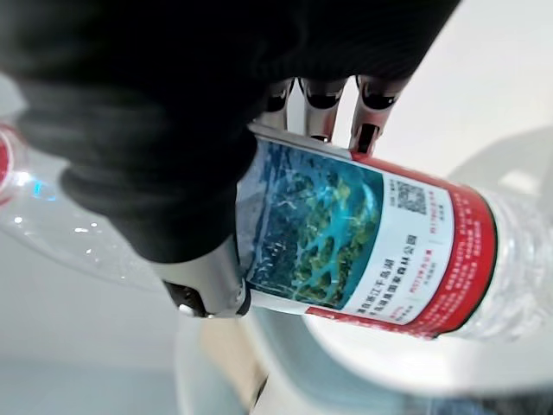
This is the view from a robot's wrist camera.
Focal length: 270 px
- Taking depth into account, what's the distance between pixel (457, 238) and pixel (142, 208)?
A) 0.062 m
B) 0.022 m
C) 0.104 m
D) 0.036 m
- C
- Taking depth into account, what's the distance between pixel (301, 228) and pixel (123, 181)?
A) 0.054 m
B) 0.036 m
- A
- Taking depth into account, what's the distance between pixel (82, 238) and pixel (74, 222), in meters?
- 0.008 m.
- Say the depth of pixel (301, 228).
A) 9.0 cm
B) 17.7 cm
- A
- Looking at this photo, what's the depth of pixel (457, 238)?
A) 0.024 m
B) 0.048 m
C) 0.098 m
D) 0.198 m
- C
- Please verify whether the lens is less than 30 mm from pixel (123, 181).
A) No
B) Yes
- A
